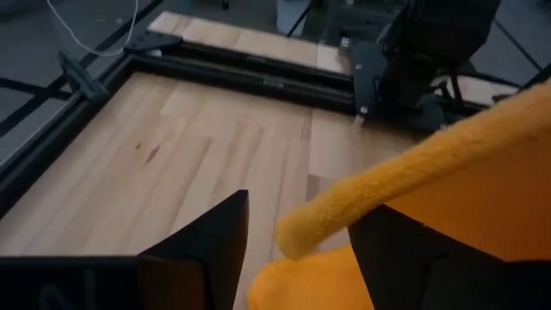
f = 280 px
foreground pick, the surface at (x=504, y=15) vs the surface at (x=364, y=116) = the surface at (x=364, y=116)
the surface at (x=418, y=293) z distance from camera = 63 mm
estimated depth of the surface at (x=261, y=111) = 364 mm
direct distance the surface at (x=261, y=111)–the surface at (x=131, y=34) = 2186 mm
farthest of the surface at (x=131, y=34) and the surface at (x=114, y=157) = the surface at (x=131, y=34)
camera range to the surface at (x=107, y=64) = 351 mm
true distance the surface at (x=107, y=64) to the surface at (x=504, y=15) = 4622 mm
